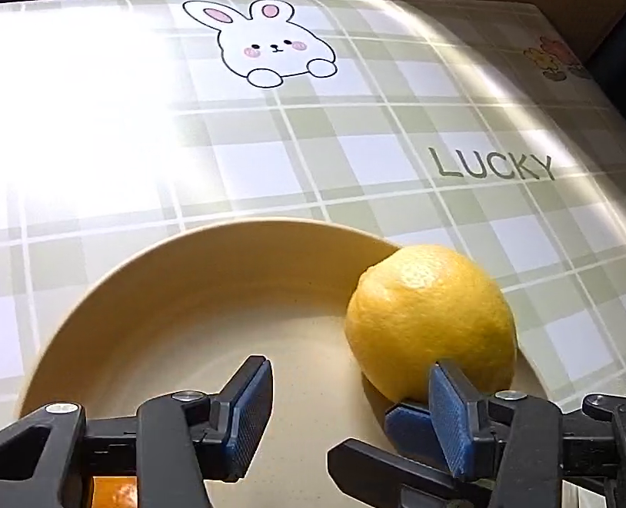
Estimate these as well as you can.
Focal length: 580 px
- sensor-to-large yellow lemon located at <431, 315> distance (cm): 17.7
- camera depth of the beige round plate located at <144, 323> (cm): 18.7
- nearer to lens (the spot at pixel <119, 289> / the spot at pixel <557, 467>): spot at pixel <557, 467>
